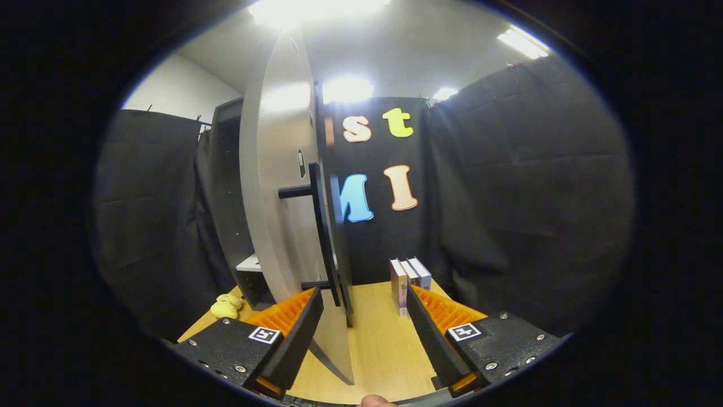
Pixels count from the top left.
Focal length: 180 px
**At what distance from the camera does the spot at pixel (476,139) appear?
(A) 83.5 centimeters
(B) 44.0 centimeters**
(A) 83.5 centimeters

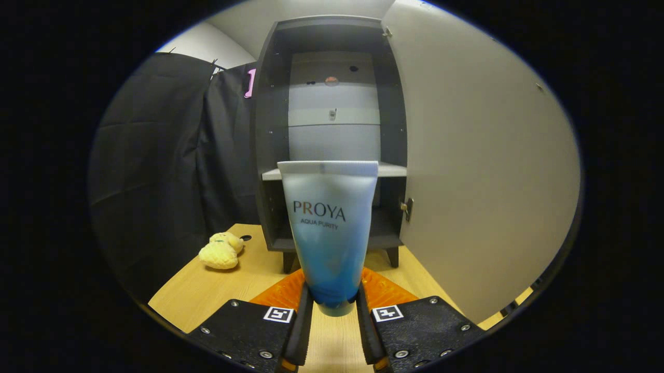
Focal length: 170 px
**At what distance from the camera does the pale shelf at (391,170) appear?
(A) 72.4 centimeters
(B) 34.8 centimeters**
(B) 34.8 centimeters

